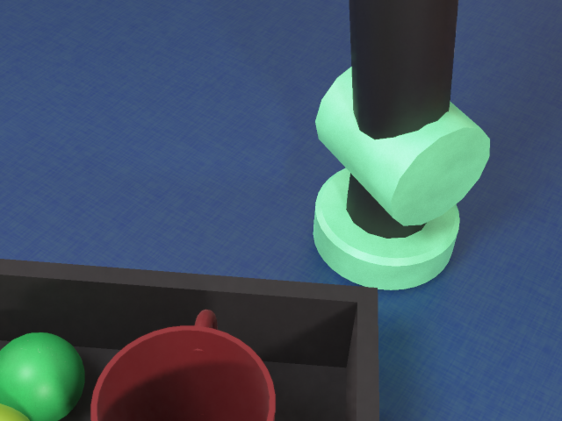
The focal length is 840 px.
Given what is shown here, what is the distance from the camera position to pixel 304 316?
20.72 inches

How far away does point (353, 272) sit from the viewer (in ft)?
1.991

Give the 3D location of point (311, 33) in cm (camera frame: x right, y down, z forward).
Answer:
(3.0, -17.6, 83.6)

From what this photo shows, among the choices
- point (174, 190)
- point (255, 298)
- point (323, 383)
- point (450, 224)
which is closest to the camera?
point (255, 298)

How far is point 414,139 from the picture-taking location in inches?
20.65

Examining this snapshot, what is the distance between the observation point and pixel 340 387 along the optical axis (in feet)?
1.817

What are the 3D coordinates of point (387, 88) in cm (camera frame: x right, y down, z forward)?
(6.4, -7.3, 50.1)

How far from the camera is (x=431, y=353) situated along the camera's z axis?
579 mm

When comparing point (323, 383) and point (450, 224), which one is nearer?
point (323, 383)

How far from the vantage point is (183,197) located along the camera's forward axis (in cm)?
67.3

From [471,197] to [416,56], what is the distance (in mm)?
233

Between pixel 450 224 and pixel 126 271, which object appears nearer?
pixel 126 271

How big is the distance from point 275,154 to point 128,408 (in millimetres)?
299

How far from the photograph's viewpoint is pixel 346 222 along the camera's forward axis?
0.613 metres

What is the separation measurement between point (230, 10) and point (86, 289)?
1.406ft

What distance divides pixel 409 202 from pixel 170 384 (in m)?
0.193

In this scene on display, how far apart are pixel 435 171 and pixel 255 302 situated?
0.469 ft

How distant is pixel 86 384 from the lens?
0.548 metres

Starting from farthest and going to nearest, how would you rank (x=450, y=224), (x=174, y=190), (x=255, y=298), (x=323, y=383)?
(x=174, y=190) > (x=450, y=224) > (x=323, y=383) > (x=255, y=298)

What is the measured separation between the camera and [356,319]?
506mm

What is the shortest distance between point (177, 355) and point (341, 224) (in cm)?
19.2

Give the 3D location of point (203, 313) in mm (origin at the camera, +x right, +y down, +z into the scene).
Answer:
(-44, 58, 477)

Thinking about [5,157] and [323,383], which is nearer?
[323,383]
